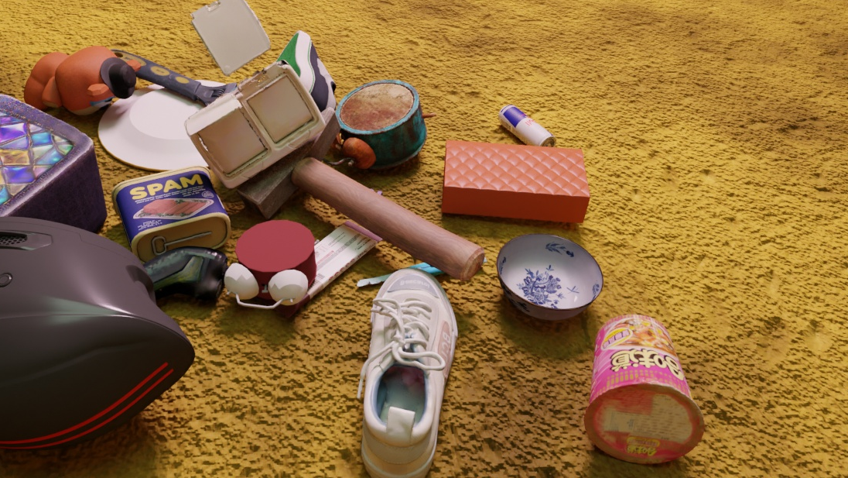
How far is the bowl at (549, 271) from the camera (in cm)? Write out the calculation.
Opposite edges: (497, 275), (602, 275)
Physical size ≈ 11.3 cm
Apparent size = 602 - 497 = 105 px
Focal length ≈ 710 px
Depth = focal length × physical size / apparent size = 710 × 11.3 / 105 = 76.4 cm
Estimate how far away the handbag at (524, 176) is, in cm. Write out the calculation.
Opposite edges: (443, 176), (588, 187)
Physical size ≈ 18.3 cm
Apparent size = √((588 - 443)² + (187 - 176)²) = 145 px
Depth = focal length × physical size / apparent size = 710 × 18.3 / 145 = 89.6 cm
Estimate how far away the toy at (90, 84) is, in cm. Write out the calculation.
Opposite edges: (26, 81), (136, 80)
Physical size ≈ 15.3 cm
Apparent size = √((136 - 26)² + (81 - 80)²) = 110 px
Depth = focal length × physical size / apparent size = 710 × 15.3 / 110 = 98.8 cm
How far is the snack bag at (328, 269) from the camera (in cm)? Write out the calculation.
Opposite edges: (276, 311), (370, 231)
Physical size ≈ 13.7 cm
Apparent size = √((370 - 276)² + (311 - 231)²) = 123 px
Depth = focal length × physical size / apparent size = 710 × 13.7 / 123 = 79.1 cm
